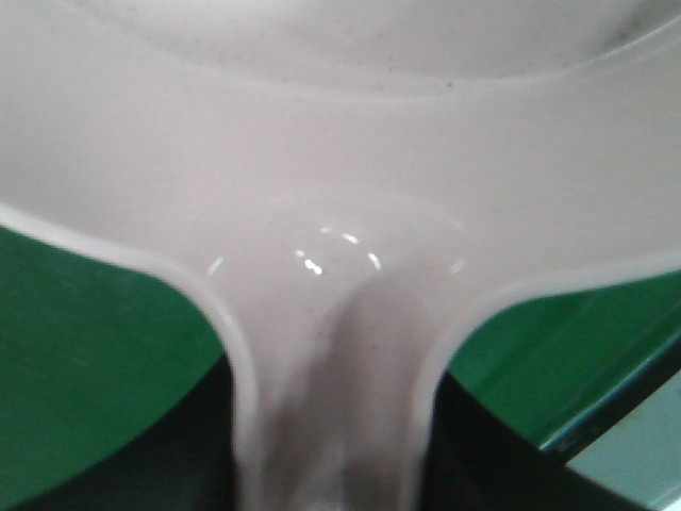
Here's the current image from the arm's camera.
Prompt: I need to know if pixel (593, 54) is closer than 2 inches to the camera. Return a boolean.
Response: false

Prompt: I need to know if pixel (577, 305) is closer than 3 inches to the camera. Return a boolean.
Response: false

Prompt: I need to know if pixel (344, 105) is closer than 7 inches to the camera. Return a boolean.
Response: true

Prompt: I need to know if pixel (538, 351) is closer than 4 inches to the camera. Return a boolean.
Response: false

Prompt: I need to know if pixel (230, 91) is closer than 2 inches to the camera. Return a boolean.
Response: false

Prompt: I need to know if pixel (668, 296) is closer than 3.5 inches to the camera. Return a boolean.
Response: false

